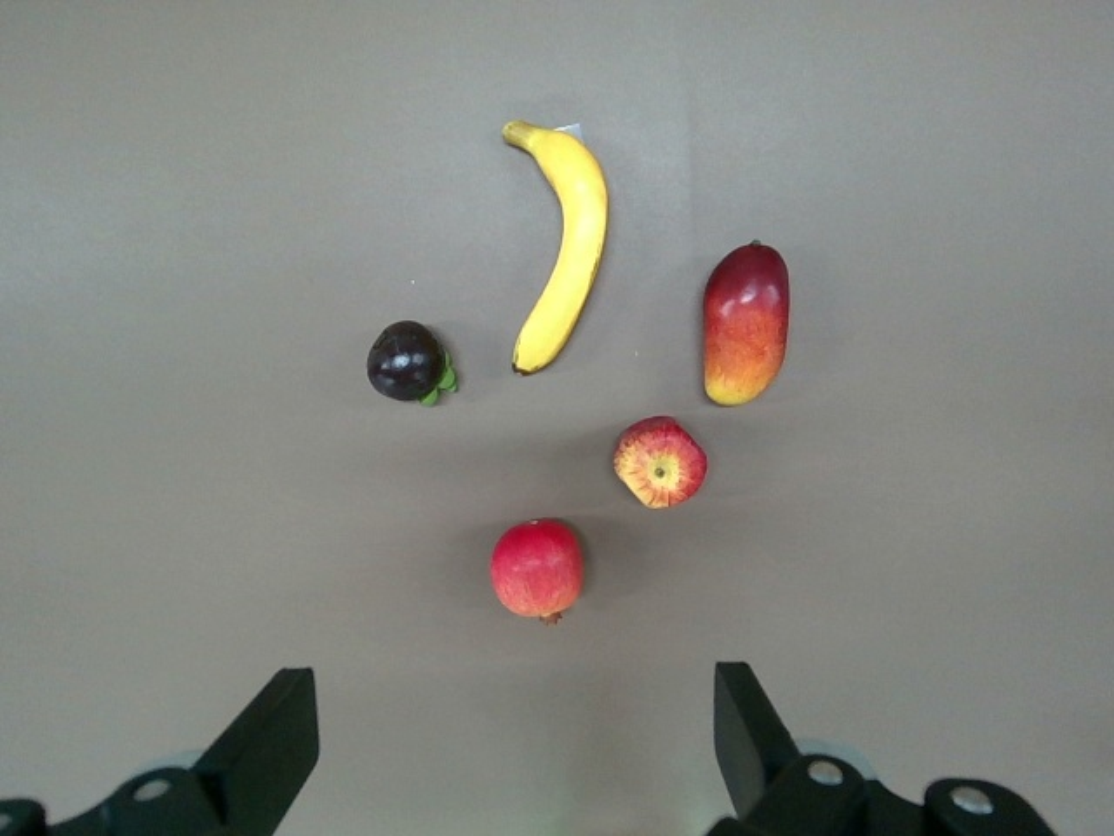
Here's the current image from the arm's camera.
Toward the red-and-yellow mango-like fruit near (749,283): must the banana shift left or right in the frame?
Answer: Right.
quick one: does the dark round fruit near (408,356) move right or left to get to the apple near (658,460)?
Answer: Right.
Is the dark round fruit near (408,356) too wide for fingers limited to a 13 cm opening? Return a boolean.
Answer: False
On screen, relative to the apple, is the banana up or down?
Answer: Up.
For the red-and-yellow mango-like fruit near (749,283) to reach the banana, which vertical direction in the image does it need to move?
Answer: Up.
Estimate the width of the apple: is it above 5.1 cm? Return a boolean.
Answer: True
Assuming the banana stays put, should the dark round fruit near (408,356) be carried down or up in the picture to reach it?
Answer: Up.
